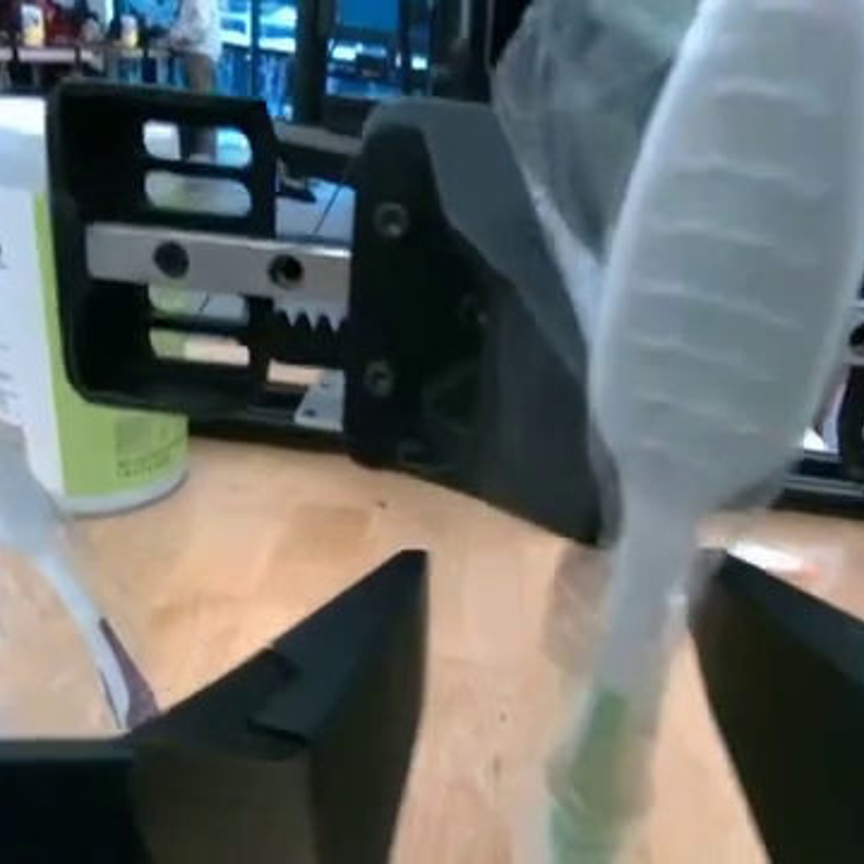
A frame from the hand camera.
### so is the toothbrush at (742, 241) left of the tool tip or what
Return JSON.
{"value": false}

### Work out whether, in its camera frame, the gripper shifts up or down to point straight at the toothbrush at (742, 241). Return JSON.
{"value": "up"}

